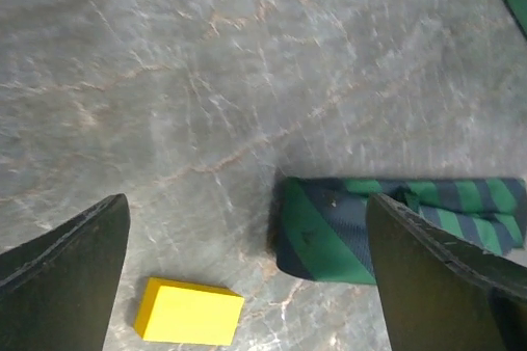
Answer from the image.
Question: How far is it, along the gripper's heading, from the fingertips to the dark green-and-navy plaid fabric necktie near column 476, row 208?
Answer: About 12.7 centimeters along the axis.

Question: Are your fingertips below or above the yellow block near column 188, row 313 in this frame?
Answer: In the frame, the fingertips are above the yellow block near column 188, row 313.

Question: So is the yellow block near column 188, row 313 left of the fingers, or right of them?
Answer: Looks like left.

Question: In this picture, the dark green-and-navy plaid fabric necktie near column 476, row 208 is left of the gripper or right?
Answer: I'd say right.

